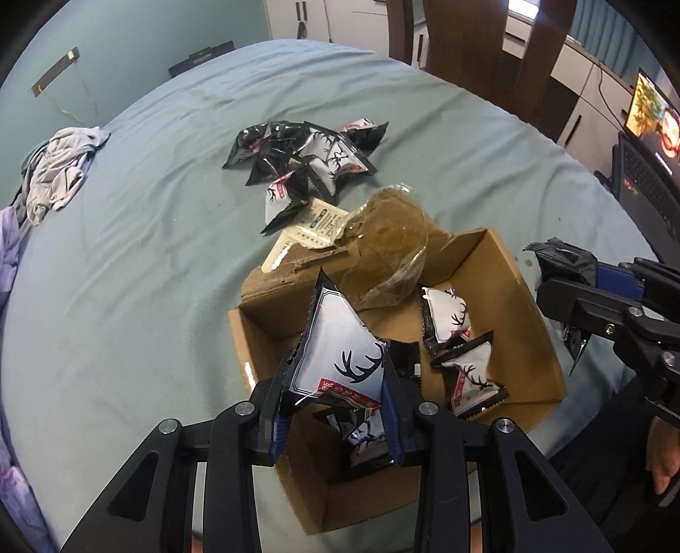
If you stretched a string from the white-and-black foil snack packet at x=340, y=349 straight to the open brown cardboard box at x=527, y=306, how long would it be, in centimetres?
12.9cm.
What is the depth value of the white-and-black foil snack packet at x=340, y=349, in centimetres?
9.4cm.
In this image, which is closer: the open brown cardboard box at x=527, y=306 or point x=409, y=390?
Point x=409, y=390.
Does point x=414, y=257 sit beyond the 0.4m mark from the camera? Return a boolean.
False
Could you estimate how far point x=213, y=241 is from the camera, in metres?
0.237m.
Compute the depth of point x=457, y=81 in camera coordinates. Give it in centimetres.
43.3cm.
